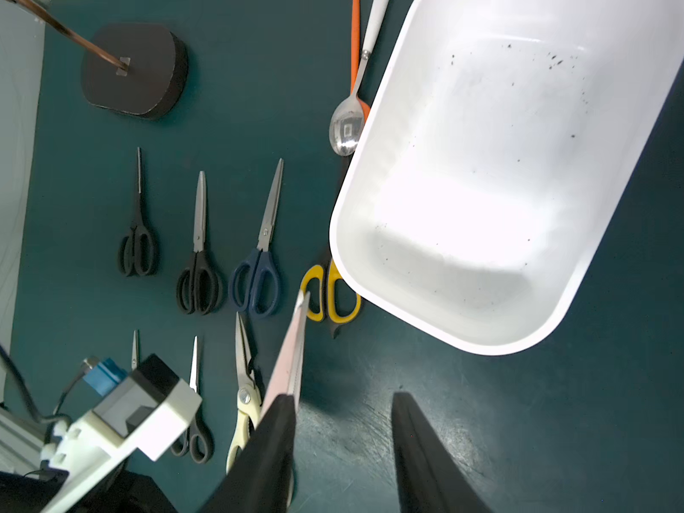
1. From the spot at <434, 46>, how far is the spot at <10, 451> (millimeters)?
~848 millimeters
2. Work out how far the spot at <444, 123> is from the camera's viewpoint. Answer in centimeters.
It's 26.4 centimeters away.
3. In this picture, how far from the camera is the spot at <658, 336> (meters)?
Approximately 0.214 meters.
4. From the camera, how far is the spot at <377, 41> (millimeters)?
Somewhere near 300 millimeters.
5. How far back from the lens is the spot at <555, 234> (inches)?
Somewhere near 8.9 inches.
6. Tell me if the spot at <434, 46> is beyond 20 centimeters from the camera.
Yes
